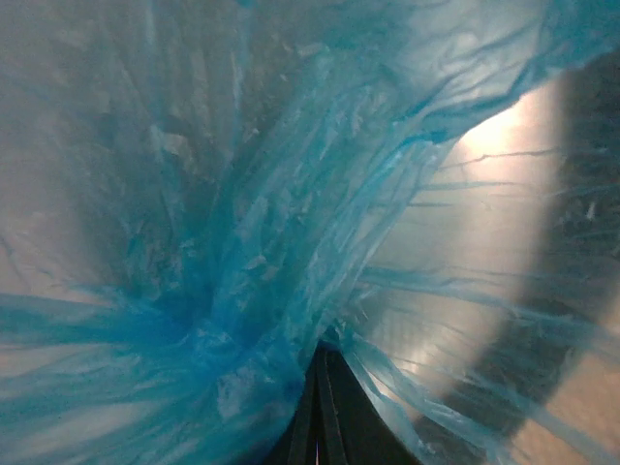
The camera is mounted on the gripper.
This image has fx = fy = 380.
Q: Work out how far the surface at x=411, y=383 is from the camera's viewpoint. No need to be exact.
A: approx. 11 centimetres
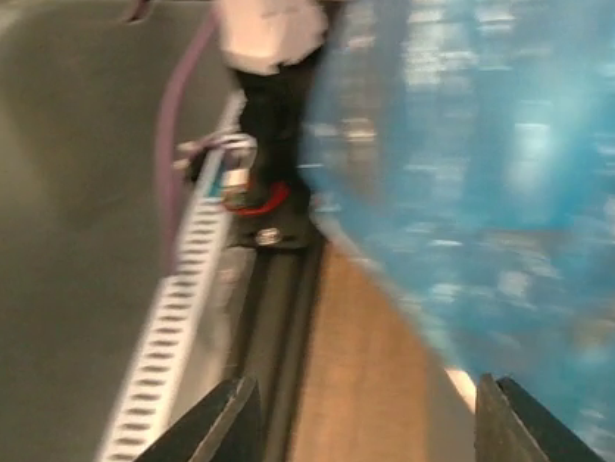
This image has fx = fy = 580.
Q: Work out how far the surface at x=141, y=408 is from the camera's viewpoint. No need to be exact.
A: approx. 44 centimetres
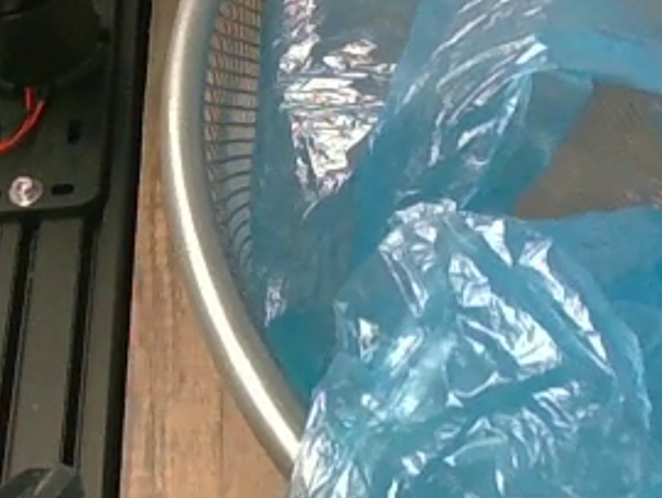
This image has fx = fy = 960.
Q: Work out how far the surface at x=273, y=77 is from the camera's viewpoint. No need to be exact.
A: approx. 18 centimetres
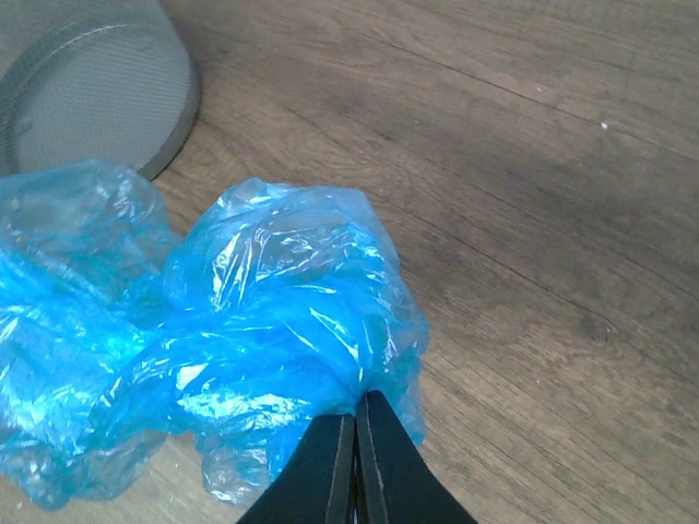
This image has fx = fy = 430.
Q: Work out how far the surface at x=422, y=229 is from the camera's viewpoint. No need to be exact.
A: approx. 29 centimetres
